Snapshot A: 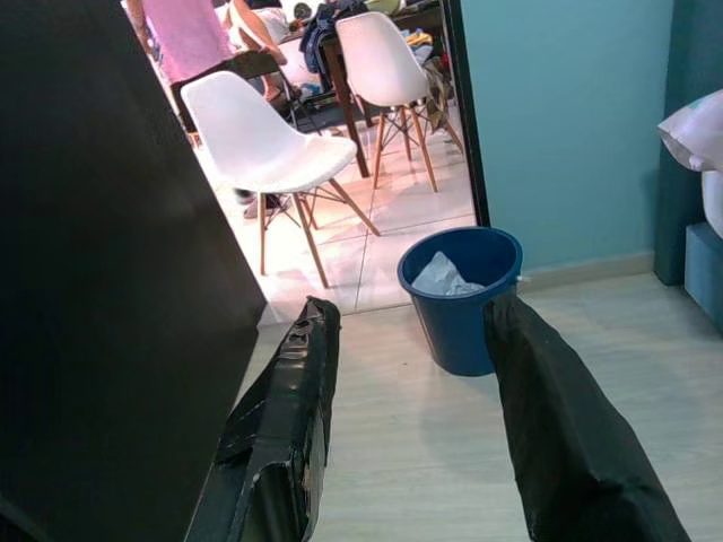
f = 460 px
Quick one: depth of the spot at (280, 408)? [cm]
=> That's 6.9 cm.
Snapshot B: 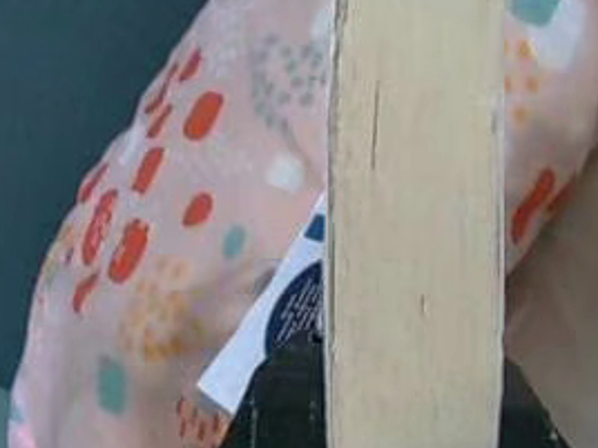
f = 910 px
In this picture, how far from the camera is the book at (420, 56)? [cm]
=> Roughly 7.5 cm from the viewpoint.
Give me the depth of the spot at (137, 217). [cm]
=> Estimated at 50.5 cm.
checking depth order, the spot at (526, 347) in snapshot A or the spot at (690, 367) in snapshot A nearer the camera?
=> The nearer one is the spot at (526, 347) in snapshot A.
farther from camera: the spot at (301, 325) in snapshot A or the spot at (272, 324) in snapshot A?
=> The spot at (272, 324) in snapshot A sits farther back.
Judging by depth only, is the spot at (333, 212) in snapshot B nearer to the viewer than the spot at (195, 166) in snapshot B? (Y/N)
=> Y.
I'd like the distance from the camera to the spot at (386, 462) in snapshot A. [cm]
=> About 97.2 cm from the camera.
